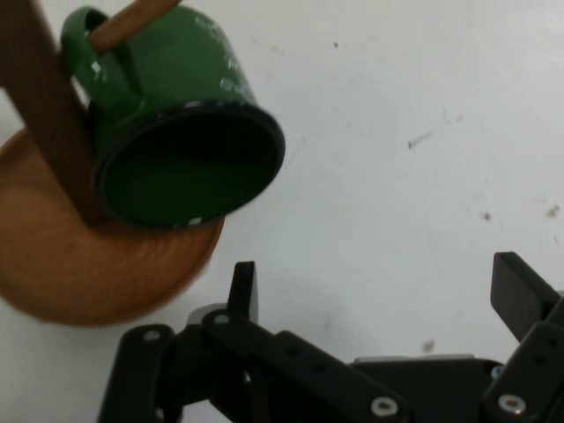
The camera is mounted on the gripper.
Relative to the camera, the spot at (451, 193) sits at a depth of 35.7cm.
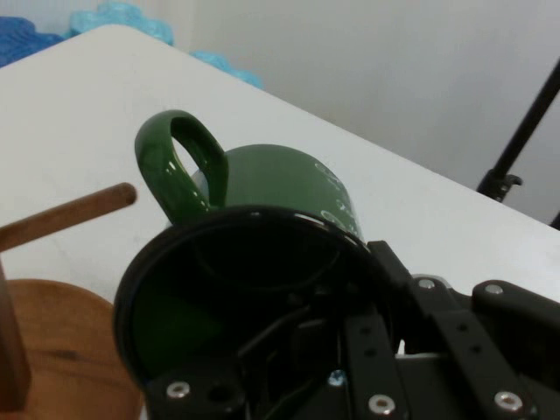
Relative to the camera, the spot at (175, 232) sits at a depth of 14.3cm.
